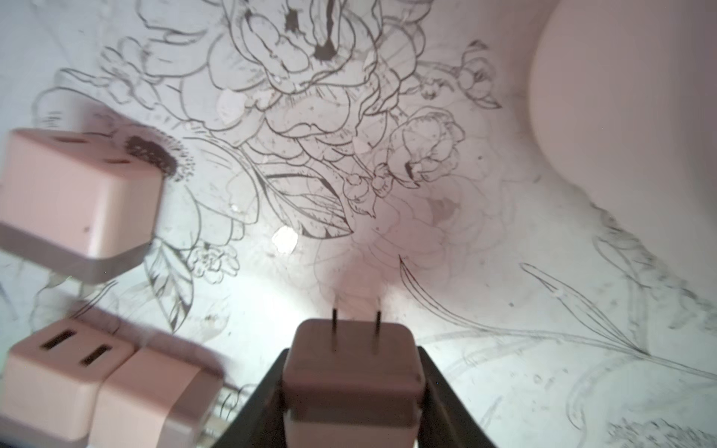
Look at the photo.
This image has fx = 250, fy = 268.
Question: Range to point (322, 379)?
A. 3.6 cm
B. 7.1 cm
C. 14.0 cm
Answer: B

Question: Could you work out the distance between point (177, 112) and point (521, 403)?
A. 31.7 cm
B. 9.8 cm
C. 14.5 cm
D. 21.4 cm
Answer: D

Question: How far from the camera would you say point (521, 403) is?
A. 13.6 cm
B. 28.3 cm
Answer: A

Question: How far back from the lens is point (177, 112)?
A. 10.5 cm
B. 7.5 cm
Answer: A

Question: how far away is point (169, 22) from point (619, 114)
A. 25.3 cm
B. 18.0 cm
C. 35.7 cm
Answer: B

